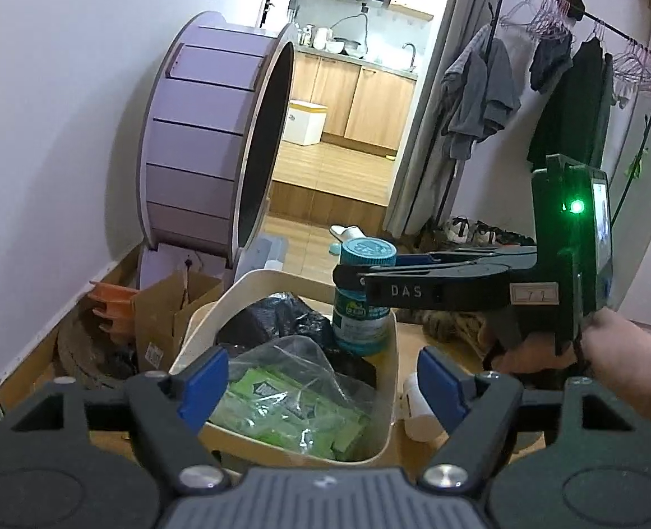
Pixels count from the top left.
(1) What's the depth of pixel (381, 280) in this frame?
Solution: 0.8 feet.
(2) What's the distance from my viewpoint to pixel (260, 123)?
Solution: 5.3 feet.
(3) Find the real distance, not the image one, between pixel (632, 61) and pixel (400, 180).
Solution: 4.7 feet.
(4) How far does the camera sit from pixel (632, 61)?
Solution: 4.9 feet.
